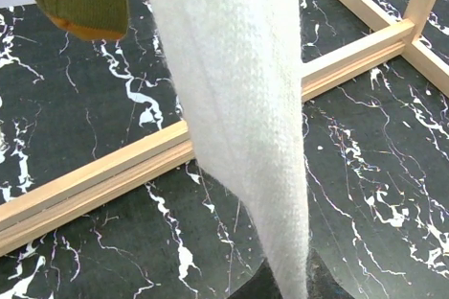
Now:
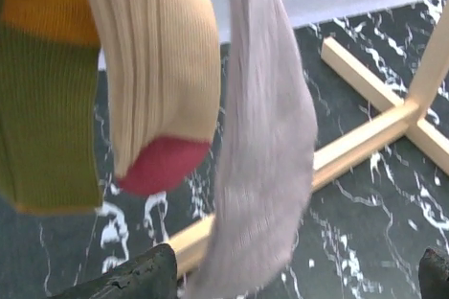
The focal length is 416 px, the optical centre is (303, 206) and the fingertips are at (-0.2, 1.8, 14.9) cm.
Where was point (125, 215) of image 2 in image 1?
[159, 104]
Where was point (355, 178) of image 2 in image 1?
[357, 86]
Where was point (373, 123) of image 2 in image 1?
[374, 35]
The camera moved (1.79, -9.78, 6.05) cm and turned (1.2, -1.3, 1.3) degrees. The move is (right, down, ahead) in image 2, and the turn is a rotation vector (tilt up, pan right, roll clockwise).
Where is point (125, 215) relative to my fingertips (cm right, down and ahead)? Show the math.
Same point in image 1: (159, 104)
Lens distortion: small
With the camera's turn undone = (159, 104) rotated by (-1.2, 1.3, -1.3) degrees = (168, 117)
Parallax in y = 117 − 215 = -98 px
Pixels from centre = 117 − 206 = -89 px
Depth = (focal length × move down − pixels from centre × move ahead) ÷ parallax = (416 × (-9.78) − (-89) × 6.05) ÷ (-98) = (-4068.48 − (-538.45)) ÷ (-98) = -3530.03 ÷ (-98) = 36.0 cm
Right of the camera = (x − centre x) × depth ÷ focal length = (125 − 303) × 36.0 ÷ 416 = -15.4 cm
Down from the camera = (y − centre y) × depth ÷ focal length = (215 − 206) × 36.0 ÷ 416 = 0.8 cm
Offset = (right, down, depth) − fingertips = (-15.4, 0.8, 36.0) − (-0.2, 1.8, 14.9) = (-15.2, -1.0, 21.1) cm
Is that point where the fingertips would close? no
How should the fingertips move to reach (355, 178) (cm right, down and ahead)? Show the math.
Same point in image 1: (357, 86)
Lens distortion: small
With the camera's turn undone = (357, 86) rotated by (-1.2, 1.3, -1.3) degrees = (364, 94)
Parallax in y = 94 − 178 = -84 px
Pixels from centre = 94 − 206 = -112 px
Depth = (focal length × move down − pixels from centre × move ahead) ÷ parallax = (416 × (-9.78) − (-112) × 6.05) ÷ (-84) = (-4068.48 − (-677.6)) ÷ (-84) = -3390.88 ÷ (-84) = 40.4 cm
Right of the camera = (x − centre x) × depth ÷ focal length = (355 − 303) × 40.4 ÷ 416 = 5.0 cm
Down from the camera = (y − centre y) × depth ÷ focal length = (178 − 206) × 40.4 ÷ 416 = -2.7 cm
Offset = (right, down, depth) − fingertips = (5.0, -2.7, 40.4) − (-0.2, 1.8, 14.9) = (5.2, -4.5, 25.5) cm
Is that point where the fingertips would close? no
